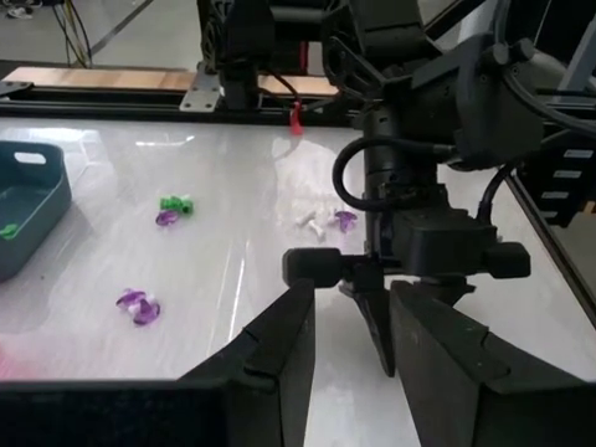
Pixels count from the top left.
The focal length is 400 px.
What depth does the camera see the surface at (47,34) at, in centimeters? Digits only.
306.2
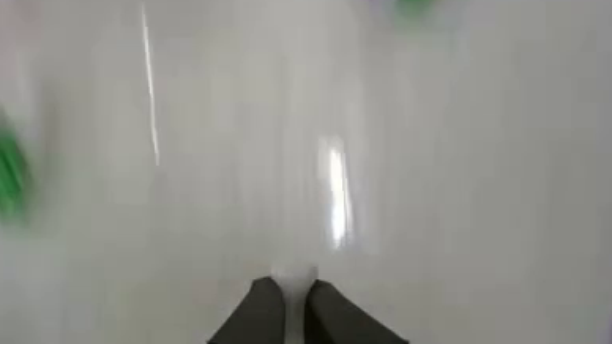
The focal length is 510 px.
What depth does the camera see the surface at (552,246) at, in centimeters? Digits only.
18.2
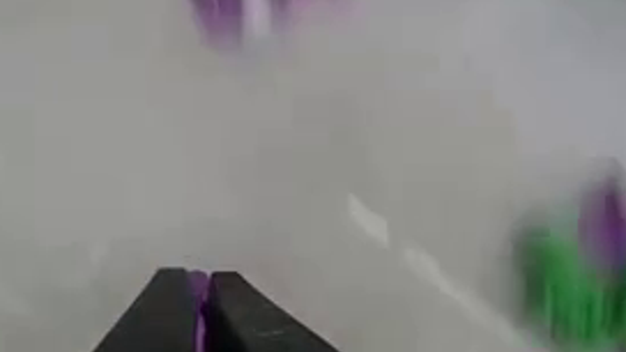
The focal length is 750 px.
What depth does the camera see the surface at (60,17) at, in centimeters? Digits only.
20.8
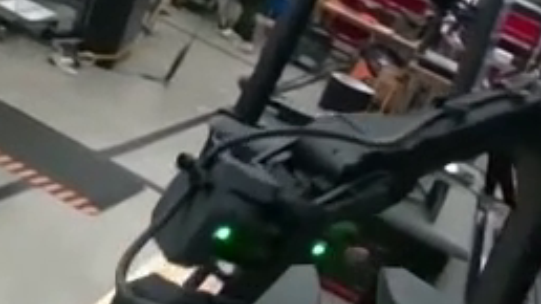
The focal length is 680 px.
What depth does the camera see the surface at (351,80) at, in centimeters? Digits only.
143.5
